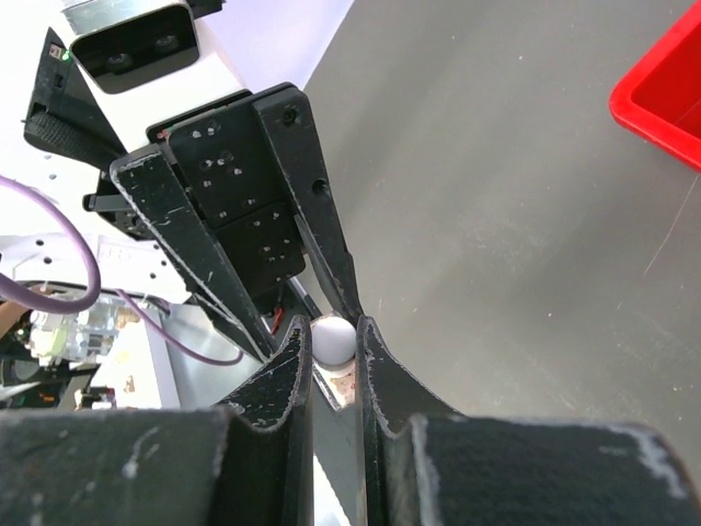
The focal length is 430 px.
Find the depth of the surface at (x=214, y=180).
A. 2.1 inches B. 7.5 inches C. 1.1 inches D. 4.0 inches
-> B
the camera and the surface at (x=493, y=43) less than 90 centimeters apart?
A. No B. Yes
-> B
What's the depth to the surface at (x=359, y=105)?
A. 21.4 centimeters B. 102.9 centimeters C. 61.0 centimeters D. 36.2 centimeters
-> C
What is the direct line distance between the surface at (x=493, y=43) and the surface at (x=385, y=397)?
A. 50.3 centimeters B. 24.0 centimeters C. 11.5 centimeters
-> A
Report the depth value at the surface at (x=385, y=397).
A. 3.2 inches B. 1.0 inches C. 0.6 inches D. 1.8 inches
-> A
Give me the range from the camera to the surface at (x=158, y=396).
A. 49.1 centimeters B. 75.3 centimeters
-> B
